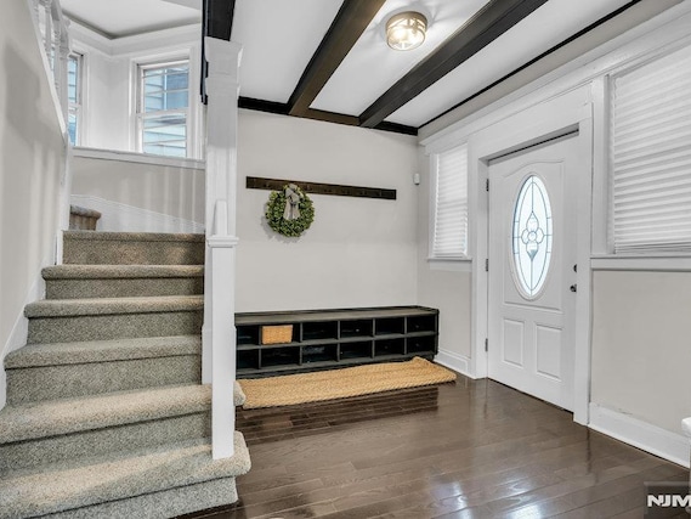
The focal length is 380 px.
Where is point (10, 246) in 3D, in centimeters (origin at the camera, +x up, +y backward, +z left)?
(6, -159, 145)

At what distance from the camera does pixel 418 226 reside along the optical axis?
4.19 metres

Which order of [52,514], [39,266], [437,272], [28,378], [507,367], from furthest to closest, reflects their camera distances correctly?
[437,272] → [507,367] → [39,266] → [28,378] → [52,514]

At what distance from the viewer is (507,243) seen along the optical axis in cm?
323

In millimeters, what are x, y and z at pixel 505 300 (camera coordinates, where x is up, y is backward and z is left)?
(-350, -3247, -1350)

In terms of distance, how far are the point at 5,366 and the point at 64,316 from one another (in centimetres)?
34

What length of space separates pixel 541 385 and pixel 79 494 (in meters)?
2.91

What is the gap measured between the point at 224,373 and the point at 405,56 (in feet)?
8.35

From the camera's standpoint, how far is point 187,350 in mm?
1822

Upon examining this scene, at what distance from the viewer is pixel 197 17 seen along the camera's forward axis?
13.0 feet

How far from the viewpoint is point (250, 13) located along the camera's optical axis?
2348mm

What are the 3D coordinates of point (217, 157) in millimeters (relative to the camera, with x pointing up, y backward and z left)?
(500, -1835, 629)

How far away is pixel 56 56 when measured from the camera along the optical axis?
2389 mm

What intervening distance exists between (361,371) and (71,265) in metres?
2.31

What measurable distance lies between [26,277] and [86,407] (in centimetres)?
76

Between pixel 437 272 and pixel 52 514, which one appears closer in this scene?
pixel 52 514

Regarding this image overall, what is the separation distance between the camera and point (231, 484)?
5.11 feet

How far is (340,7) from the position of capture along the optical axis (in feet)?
7.55

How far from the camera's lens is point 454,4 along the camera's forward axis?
2257 millimetres

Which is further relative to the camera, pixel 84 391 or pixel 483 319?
pixel 483 319

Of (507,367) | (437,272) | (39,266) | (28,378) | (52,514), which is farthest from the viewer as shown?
(437,272)

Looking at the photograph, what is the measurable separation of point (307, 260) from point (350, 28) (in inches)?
80.6

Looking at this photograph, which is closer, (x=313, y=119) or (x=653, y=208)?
(x=653, y=208)
